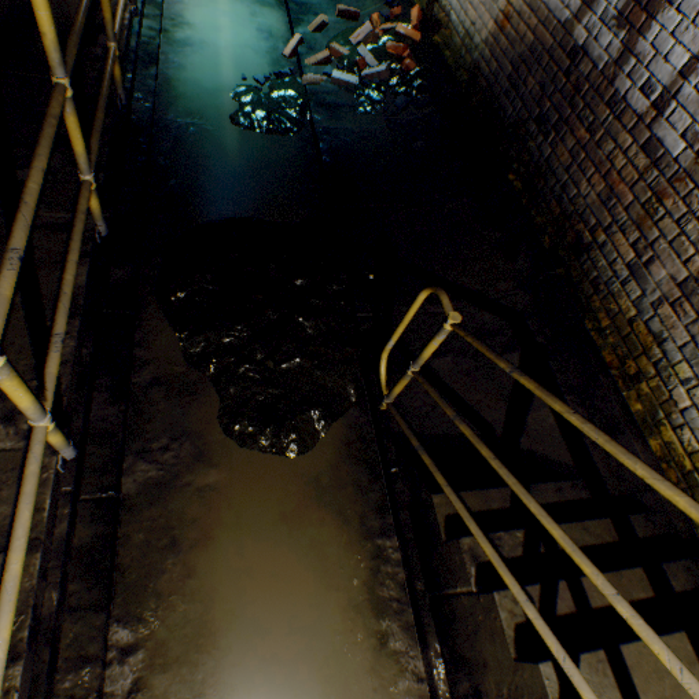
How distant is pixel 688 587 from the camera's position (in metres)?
2.29

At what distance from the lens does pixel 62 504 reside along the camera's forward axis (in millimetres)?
2141

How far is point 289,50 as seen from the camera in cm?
552

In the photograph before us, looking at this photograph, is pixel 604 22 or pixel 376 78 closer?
pixel 604 22

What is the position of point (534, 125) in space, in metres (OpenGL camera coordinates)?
(1.50, 1.84, -3.72)

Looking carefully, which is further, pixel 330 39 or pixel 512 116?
pixel 330 39

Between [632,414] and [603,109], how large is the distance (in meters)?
2.05

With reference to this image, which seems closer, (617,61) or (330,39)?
(617,61)

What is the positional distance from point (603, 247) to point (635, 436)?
1259mm

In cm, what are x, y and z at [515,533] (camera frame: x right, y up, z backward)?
(85, -96, -236)

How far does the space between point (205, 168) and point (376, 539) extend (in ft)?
11.7

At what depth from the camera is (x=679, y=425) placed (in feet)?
8.78

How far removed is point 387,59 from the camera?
5399 millimetres

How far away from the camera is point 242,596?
2418 millimetres

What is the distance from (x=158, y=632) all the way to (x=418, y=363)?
6.56ft

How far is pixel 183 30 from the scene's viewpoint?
17.3 ft

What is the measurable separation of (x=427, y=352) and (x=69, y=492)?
2040mm

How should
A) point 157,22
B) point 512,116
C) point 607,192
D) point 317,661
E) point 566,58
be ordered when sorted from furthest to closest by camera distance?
1. point 157,22
2. point 512,116
3. point 566,58
4. point 607,192
5. point 317,661

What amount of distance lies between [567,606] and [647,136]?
2707mm

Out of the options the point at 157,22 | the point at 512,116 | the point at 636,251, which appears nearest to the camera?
the point at 636,251

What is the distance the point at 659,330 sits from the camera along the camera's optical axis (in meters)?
2.77

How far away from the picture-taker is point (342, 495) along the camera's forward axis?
9.41ft

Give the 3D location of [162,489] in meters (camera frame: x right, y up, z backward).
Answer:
(-1.13, -0.84, -2.58)
